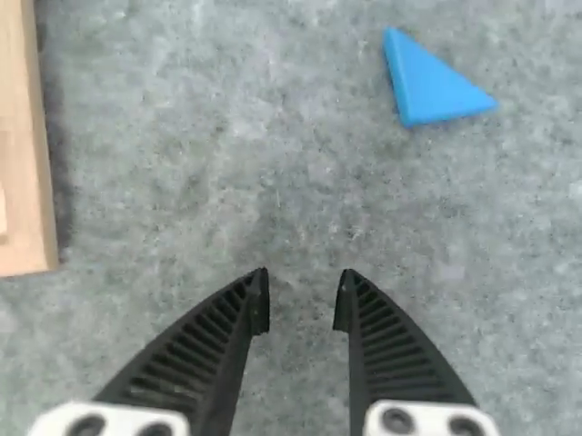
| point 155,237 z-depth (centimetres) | 13.8 |
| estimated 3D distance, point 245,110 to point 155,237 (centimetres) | 5.3 |
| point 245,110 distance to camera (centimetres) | 14.5 |
